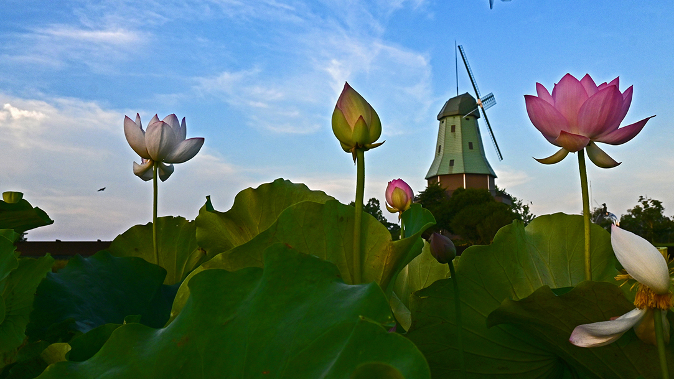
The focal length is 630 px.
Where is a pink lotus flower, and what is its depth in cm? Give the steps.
Location: (583, 117)
Opposite edges: (528, 109), (644, 124)
Apparent span = √((644 − 528)² + (124 − 109)²) = 117 px
True span ≈ 22.3 cm
Depth = focal length × true span ÷ apparent span = 630 × 22.3 ÷ 117 = 120.1 cm
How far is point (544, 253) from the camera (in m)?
1.331
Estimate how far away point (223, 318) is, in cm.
79.8
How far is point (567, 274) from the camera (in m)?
1.322
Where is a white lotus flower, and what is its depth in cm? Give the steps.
Location: (646, 293)
Opposite edges: (612, 342), (654, 246)
Apparent span = √((654 − 612)² + (342 − 246)²) = 105 px
True span ≈ 15.1 cm
Depth = focal length × true span ÷ apparent span = 630 × 15.1 ÷ 105 = 90.6 cm
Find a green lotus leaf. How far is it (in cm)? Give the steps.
Location: (324, 244)
Opposite edges: (183, 282), (432, 224)
Apparent span = √((432 − 183)² + (282 − 224)²) = 256 px
True span ≈ 43.1 cm
Depth = focal length × true span ÷ apparent span = 630 × 43.1 ÷ 256 = 106.1 cm
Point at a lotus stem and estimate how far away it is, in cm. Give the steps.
Location: (357, 218)
Opposite edges: (356, 284), (360, 150)
Apparent span = √((360 − 356)² + (284 − 150)²) = 134 px
True span ≈ 22.4 cm
Depth = focal length × true span ÷ apparent span = 630 × 22.4 ÷ 134 = 105.3 cm
